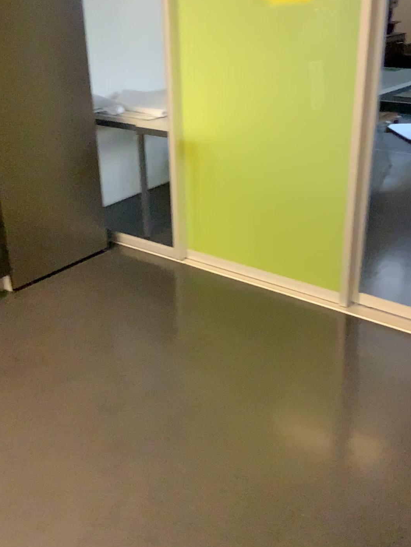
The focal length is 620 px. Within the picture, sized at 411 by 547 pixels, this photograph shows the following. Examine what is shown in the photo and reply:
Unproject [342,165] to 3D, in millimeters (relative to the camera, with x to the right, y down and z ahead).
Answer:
(605, -478, 2712)

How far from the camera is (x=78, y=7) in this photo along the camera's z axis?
3121 millimetres

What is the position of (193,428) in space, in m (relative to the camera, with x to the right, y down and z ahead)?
(-0.04, 0.55, 2.24)

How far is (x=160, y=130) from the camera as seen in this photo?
348 centimetres

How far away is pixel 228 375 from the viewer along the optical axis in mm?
2533

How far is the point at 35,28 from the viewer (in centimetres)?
295

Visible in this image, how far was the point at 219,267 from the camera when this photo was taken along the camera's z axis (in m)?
3.40

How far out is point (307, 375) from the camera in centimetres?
252

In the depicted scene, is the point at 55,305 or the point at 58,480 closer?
the point at 58,480

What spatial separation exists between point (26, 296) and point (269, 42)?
1736 mm

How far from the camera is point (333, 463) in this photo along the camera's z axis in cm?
206

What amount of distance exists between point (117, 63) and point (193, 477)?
320cm

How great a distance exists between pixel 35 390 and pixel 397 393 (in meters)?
1.40

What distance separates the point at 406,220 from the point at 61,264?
2.19m

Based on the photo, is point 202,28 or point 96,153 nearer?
point 202,28

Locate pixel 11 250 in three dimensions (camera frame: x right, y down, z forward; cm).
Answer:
(-100, -12, 320)

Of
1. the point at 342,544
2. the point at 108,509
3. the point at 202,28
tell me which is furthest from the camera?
the point at 202,28

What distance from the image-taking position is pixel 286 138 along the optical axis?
9.42 feet

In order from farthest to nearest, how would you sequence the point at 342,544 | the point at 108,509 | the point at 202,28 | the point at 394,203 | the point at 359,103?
the point at 394,203, the point at 202,28, the point at 359,103, the point at 108,509, the point at 342,544

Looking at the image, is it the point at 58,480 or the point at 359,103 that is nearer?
the point at 58,480

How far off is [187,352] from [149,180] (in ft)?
4.69

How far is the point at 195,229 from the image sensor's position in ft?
11.2

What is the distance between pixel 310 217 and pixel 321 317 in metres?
0.47
